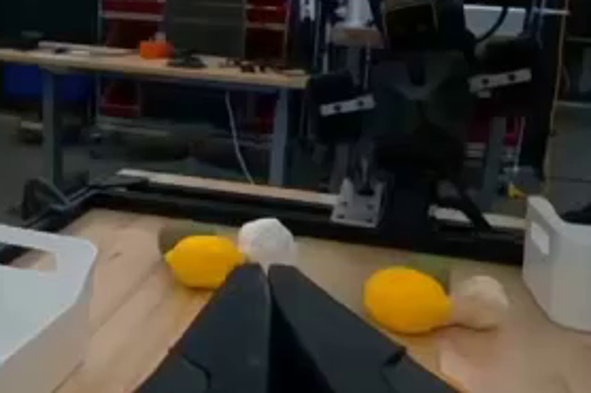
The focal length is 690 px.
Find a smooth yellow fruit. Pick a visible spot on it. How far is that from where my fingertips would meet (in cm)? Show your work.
Where the fingertips would meet: pixel (277, 303), depth ≈ 11.0 cm
Smooth yellow fruit: pixel (409, 304), depth ≈ 54.0 cm
Forward = object depth − fingertip depth = 54.0 − 11.0 = 43.0 cm
Right of the fingertips ≈ 14.4 cm
Down from the fingertips ≈ 7.7 cm
Total distance = √(forward² + right² + down²) = √(43.0² + 14.4² + 7.7²) = 46.0 cm
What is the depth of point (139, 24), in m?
3.828
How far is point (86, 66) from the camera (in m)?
3.019
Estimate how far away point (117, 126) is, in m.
3.899
